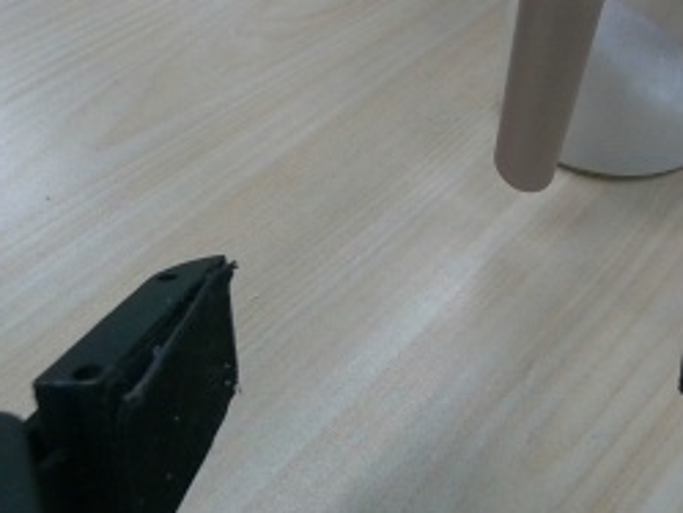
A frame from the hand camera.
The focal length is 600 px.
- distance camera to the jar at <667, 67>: 156 millimeters.
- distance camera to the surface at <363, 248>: 184 millimeters.
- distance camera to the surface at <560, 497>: 135 millimeters.
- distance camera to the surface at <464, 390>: 154 millimeters.
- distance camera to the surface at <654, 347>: 153 millimeters.
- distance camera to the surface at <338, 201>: 196 millimeters.
